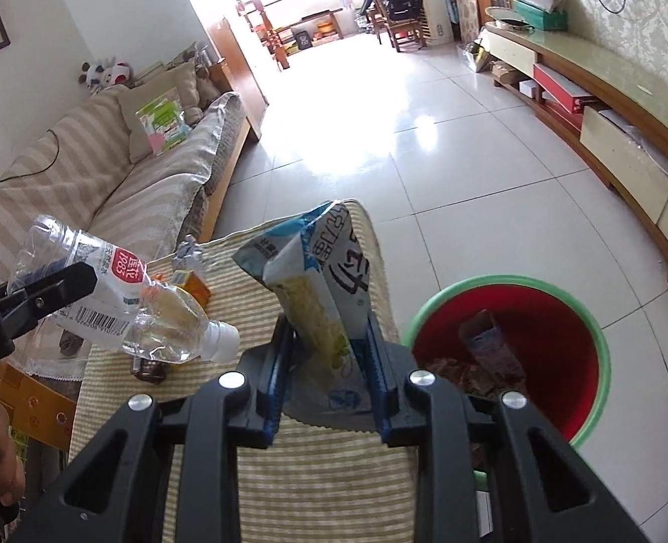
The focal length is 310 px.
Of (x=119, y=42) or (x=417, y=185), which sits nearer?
(x=417, y=185)

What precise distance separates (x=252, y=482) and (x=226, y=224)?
4.079 feet

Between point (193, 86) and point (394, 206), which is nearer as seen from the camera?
point (394, 206)

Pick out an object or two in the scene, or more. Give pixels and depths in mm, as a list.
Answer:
- beige checked tablecloth [319, 480]: 246 mm
- blue-and-white snack bag [324, 290]: 99 mm
- green-rimmed red bin [510, 355]: 376 mm

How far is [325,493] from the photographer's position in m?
0.237

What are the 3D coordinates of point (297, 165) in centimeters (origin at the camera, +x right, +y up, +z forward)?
(-18.1, 53.1, 147.5)

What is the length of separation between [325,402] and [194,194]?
1.023 meters

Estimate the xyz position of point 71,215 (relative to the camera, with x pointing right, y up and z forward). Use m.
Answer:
(-1.084, 0.199, 0.917)

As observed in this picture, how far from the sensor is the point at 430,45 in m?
2.209

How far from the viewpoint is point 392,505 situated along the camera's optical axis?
212 mm

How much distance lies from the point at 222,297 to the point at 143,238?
52.1cm

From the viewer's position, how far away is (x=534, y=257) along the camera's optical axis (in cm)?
77.7

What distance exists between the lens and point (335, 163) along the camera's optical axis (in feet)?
4.521

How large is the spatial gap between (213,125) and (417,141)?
0.962 meters

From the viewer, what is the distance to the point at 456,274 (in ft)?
2.764

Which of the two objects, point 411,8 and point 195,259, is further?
point 411,8

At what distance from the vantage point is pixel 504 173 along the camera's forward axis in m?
1.010

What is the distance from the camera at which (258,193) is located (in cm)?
142.4
